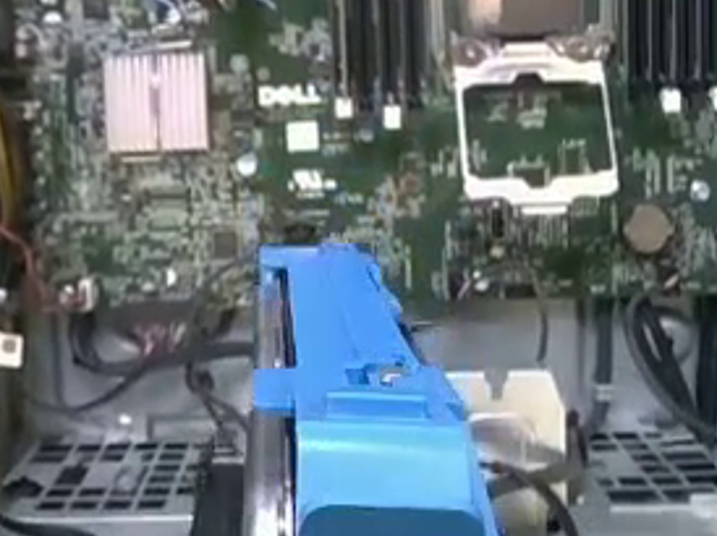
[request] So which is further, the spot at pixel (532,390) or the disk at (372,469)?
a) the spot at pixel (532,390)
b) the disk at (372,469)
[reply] a)
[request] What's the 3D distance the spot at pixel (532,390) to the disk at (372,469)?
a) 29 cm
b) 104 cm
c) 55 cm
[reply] a)
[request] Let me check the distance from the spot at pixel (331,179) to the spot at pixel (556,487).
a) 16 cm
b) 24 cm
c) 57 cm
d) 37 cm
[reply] a)
